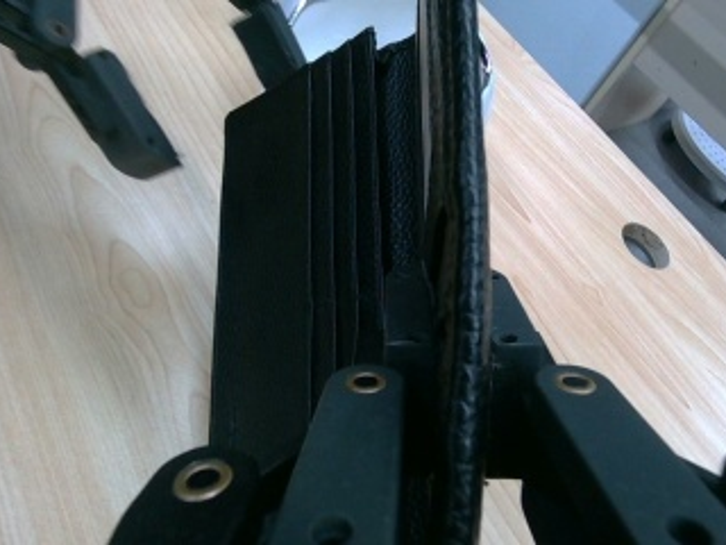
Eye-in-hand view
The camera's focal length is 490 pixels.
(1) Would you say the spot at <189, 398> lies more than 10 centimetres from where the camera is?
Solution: yes
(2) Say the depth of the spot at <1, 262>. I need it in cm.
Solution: about 25.2 centimetres
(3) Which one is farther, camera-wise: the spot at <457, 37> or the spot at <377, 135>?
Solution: the spot at <377, 135>
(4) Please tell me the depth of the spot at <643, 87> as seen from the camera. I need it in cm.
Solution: about 148.1 centimetres
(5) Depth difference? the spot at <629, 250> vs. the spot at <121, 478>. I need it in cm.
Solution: about 18.6 centimetres
